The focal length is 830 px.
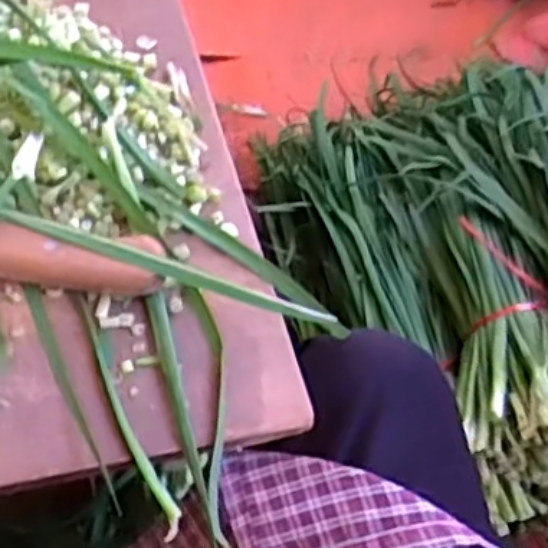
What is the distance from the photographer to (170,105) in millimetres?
498

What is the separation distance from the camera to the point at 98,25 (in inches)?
20.67

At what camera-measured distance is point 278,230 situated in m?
0.859

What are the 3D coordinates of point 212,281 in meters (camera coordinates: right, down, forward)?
(-0.032, 0.004, 0.418)

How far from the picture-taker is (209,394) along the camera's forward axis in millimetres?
414

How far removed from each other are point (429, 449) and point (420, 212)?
1.176 feet

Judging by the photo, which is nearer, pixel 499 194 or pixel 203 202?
pixel 203 202

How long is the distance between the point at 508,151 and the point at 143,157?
1.339ft

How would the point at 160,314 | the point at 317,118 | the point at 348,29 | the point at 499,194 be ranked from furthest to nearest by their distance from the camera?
the point at 348,29 → the point at 317,118 → the point at 499,194 → the point at 160,314

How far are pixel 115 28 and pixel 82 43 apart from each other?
42 mm

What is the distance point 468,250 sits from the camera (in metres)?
0.723

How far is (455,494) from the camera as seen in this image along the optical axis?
1.464ft

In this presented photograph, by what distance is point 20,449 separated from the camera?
15.34 inches

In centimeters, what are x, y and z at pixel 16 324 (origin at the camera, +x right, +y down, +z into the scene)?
(-13.3, 2.6, 42.1)

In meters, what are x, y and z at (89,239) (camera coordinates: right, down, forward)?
(-0.094, -0.018, 0.420)

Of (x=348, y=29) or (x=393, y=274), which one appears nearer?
(x=393, y=274)

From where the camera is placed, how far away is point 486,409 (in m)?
0.634

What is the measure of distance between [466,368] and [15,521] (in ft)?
1.302

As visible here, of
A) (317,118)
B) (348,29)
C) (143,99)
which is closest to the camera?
(143,99)

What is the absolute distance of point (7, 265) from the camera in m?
0.422

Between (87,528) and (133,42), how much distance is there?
1.349 feet

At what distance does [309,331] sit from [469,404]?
245mm
